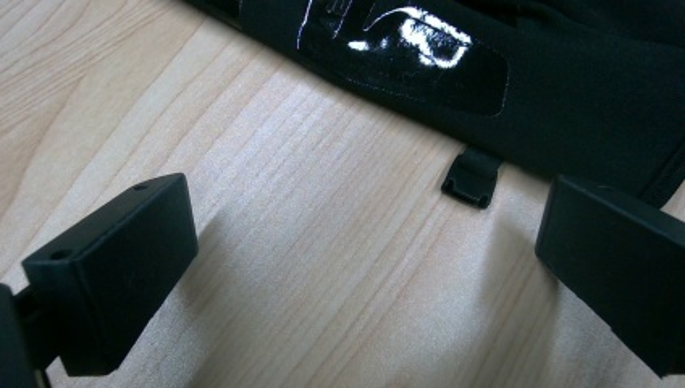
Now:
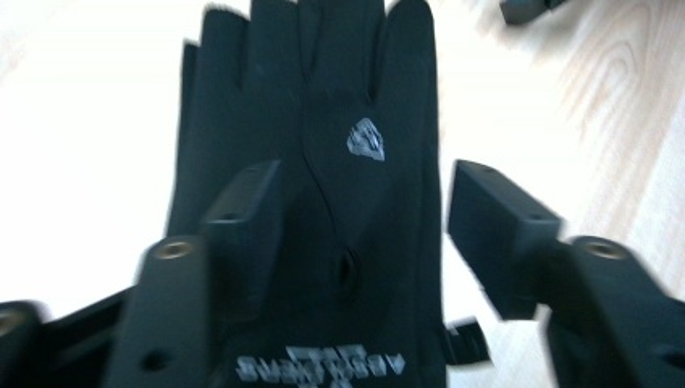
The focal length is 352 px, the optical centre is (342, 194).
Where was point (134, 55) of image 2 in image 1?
out of view
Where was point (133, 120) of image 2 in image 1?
out of view
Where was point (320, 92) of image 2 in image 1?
out of view
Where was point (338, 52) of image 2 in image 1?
out of view
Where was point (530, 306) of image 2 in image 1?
on the gripper
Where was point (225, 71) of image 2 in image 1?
out of view
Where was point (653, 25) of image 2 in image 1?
out of view
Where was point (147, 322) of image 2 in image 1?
on the gripper
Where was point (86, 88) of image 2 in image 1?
out of view
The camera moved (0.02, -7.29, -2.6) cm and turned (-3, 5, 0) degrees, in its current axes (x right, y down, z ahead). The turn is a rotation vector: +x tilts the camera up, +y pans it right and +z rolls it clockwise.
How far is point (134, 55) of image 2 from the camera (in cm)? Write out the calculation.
Same point in image 1: out of view, so can't triangulate
Depth ≈ 16.5 cm
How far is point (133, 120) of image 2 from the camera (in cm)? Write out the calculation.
Same point in image 1: out of view, so can't triangulate
Depth ≈ 15.4 cm
